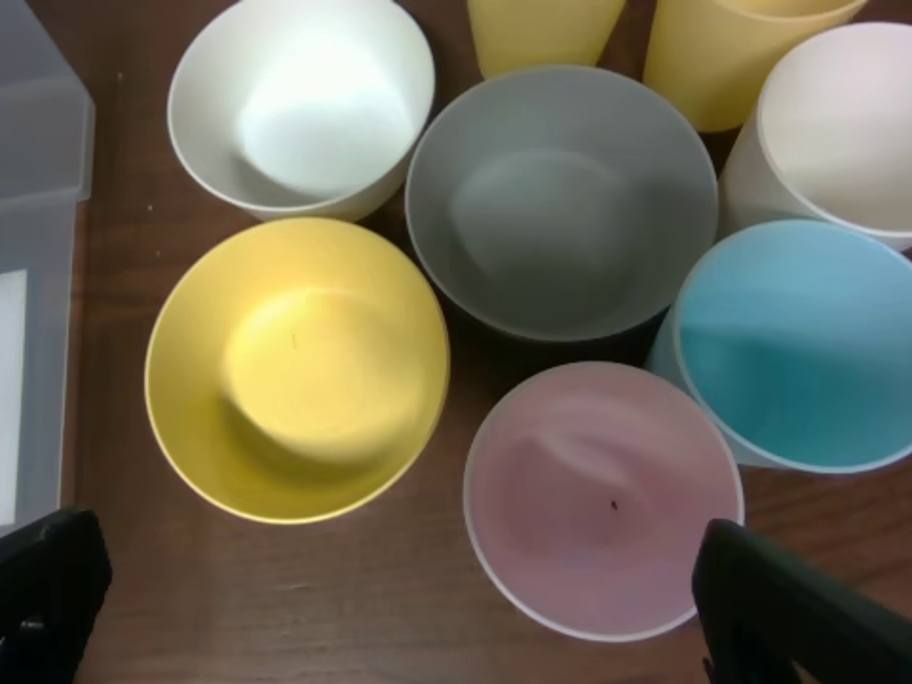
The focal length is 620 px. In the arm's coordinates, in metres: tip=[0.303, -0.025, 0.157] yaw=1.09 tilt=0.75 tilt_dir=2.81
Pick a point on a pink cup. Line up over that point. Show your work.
Pink cup: pixel (601, 475)
Spot straight below the gripper: (446, 547)
Error right in the image ~ 0.063 m
Error up in the image ~ 0.028 m
Image right, in the arm's axes = (cos(yaw), sin(yaw)) = (cos(1.09), sin(1.09)) = (0.462, 0.887)
Image up, in the arm's axes = (-sin(yaw), cos(yaw)) = (-0.887, 0.462)
Move = error right * image right + error up * image up = 0.063 * (0.462, 0.887) + 0.028 * (-0.887, 0.462) = (0.004, 0.069) m
Goal = tip + move = (0.303, -0.025) + (0.004, 0.069) = (0.307, 0.044) m
Length of the move = sqrt(0.004**2 + 0.069**2) = 0.069 m
Already lined up (within 0.02 m)? 0.069 >= 0.02, so no
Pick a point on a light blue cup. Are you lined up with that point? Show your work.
Light blue cup: pixel (808, 348)
Spot straight below the gripper: (446, 547)
Error right in the image ~ 0.139 m
Error up in the image ~ 0.073 m
Image right, in the arm's axes = (cos(yaw), sin(yaw)) = (cos(1.09), sin(1.09)) = (0.462, 0.887)
Image up, in the arm's axes = (-sin(yaw), cos(yaw)) = (-0.887, 0.462)
Move = error right * image right + error up * image up = 0.139 * (0.462, 0.887) + 0.073 * (-0.887, 0.462) = (-0.001, 0.157) m
Goal = tip + move = (0.303, -0.025) + (-0.001, 0.157) = (0.302, 0.132) m
Length of the move = sqrt((-0.001)**2 + 0.157**2) = 0.157 m
Lined up (within 0.02 m)? 0.157 >= 0.02, so no
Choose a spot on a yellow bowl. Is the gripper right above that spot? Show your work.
Yellow bowl: pixel (297, 361)
Spot straight below the gripper: (446, 547)
Error right in the image ~ -0.065 m
Error up in the image ~ 0.080 m
Image right, in the arm's axes = (cos(yaw), sin(yaw)) = (cos(1.09), sin(1.09)) = (0.462, 0.887)
Image up, in the arm's axes = (-sin(yaw), cos(yaw)) = (-0.887, 0.462)
Move = error right * image right + error up * image up = -0.065 * (0.462, 0.887) + 0.080 * (-0.887, 0.462) = (-0.101, -0.021) m
Goal = tip + move = (0.303, -0.025) + (-0.101, -0.021) = (0.202, -0.046) m
Length of the move = sqrt((-0.101)**2 + (-0.021)**2) = 0.103 m
Lined up (within 0.02 m)? 0.103 >= 0.02, so no
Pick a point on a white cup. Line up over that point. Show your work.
White cup: pixel (303, 92)
Spot straight below the gripper: (446, 547)
Error right in the image ~ -0.068 m
Error up in the image ~ 0.222 m
Image right, in the arm's axes = (cos(yaw), sin(yaw)) = (cos(1.09), sin(1.09)) = (0.462, 0.887)
Image up, in the arm's axes = (-sin(yaw), cos(yaw)) = (-0.887, 0.462)
Move = error right * image right + error up * image up = -0.068 * (0.462, 0.887) + 0.222 * (-0.887, 0.462) = (-0.228, 0.042) m
Goal = tip + move = (0.303, -0.025) + (-0.228, 0.042) = (0.075, 0.017) m
Length of the move = sqrt((-0.228)**2 + 0.042**2) = 0.232 m
Already lined up (within 0.02 m)? 0.232 >= 0.02, so no
